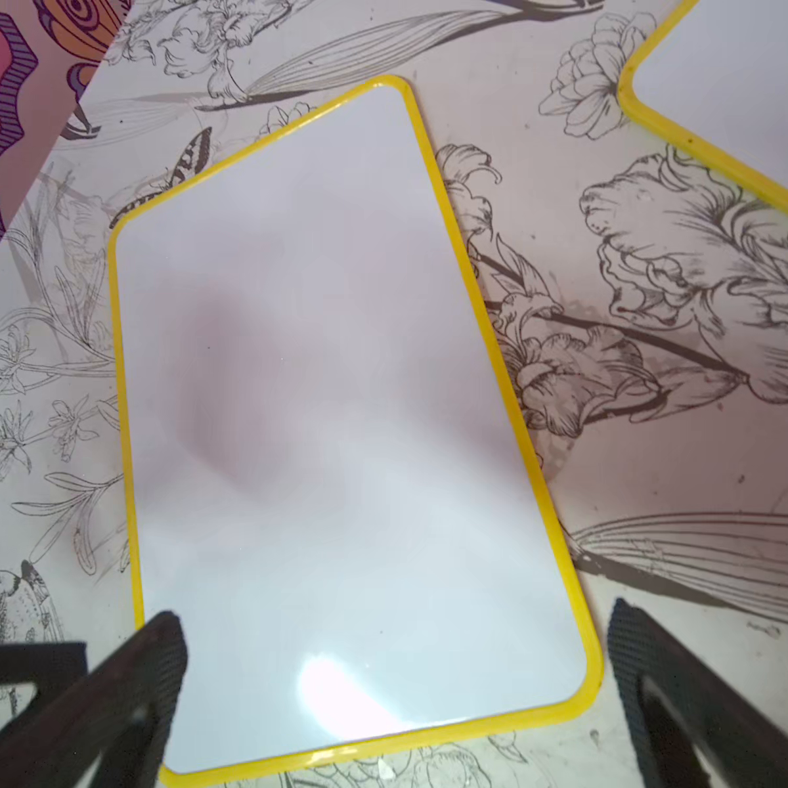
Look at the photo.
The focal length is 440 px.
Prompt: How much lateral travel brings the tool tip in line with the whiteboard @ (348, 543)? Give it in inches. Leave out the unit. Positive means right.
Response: -0.9

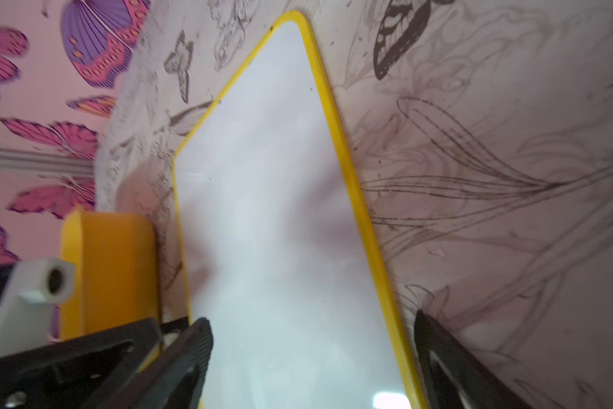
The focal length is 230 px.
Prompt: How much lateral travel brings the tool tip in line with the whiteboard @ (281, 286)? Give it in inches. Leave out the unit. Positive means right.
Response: -0.9

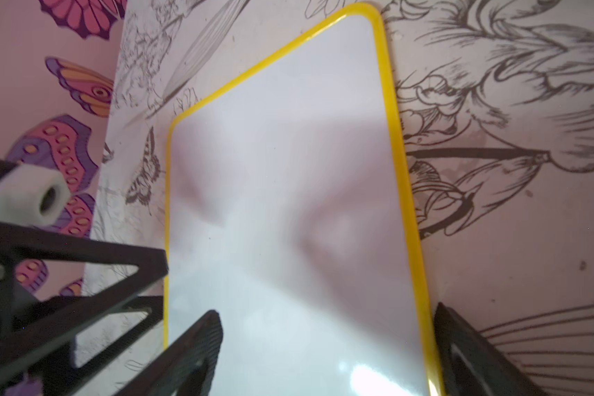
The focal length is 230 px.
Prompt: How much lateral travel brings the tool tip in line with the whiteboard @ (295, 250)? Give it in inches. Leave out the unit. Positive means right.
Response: -0.8

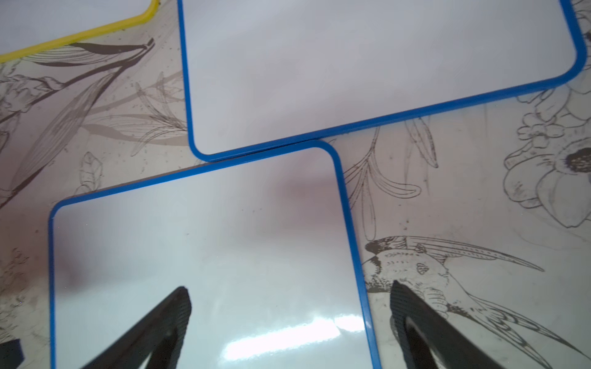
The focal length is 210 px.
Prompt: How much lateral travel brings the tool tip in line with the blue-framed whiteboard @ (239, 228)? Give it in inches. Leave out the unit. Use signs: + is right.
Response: -1.8

